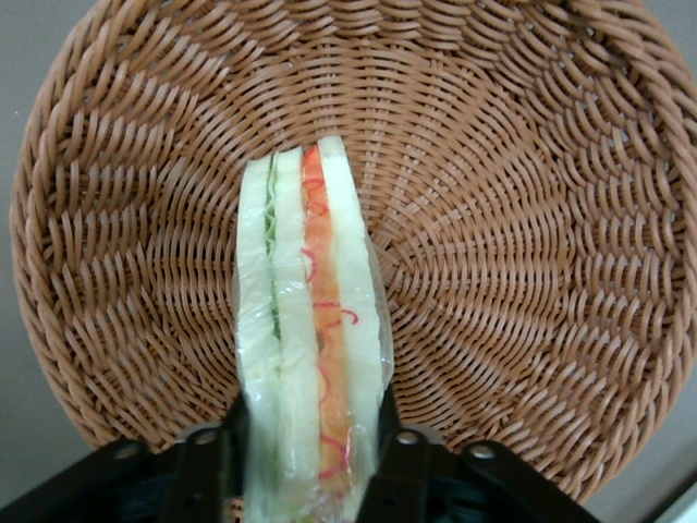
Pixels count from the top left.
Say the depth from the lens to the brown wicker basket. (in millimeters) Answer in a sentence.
The estimated depth of the brown wicker basket from the camera is 204 mm.
